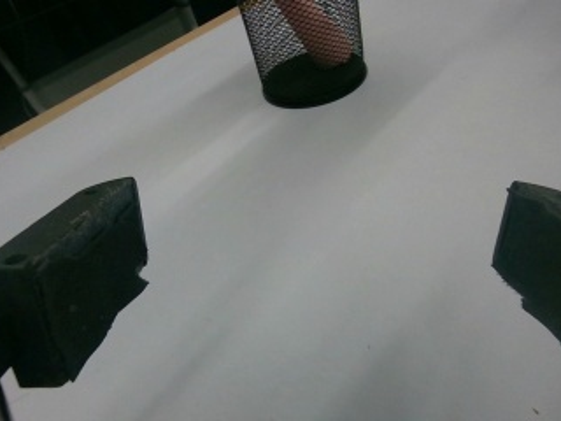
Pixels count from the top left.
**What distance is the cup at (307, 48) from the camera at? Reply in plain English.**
The camera sees the cup at (307, 48) at a depth of 25.7cm.

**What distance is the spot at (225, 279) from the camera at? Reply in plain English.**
The camera sees the spot at (225, 279) at a depth of 17.9cm.

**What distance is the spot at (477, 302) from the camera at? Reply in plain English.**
The camera sees the spot at (477, 302) at a depth of 14.0cm.

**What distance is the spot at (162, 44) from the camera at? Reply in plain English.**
The camera sees the spot at (162, 44) at a depth of 170.4cm.

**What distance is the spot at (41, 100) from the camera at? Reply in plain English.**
The camera sees the spot at (41, 100) at a depth of 147.1cm.

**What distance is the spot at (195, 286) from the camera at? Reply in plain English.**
The camera sees the spot at (195, 286) at a depth of 18.0cm.

